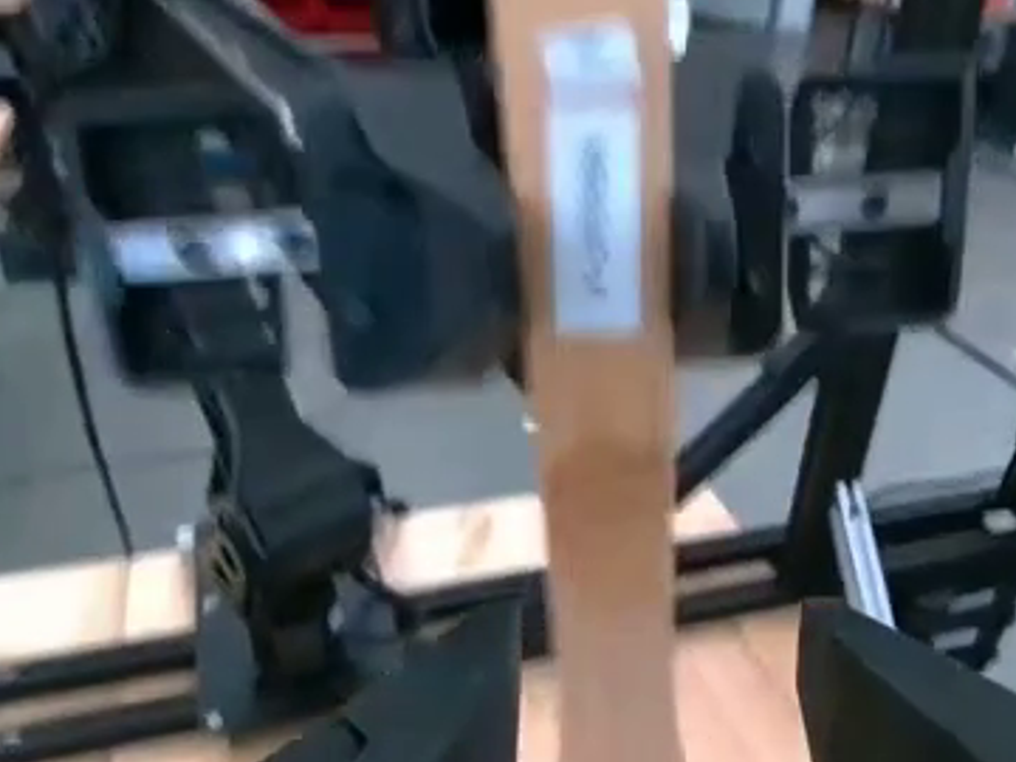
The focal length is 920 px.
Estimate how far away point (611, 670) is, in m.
0.144
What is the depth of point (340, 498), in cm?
52.0
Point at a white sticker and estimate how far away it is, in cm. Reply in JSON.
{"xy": [588, 52], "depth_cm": 11.4}
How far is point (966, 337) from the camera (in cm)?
322.2
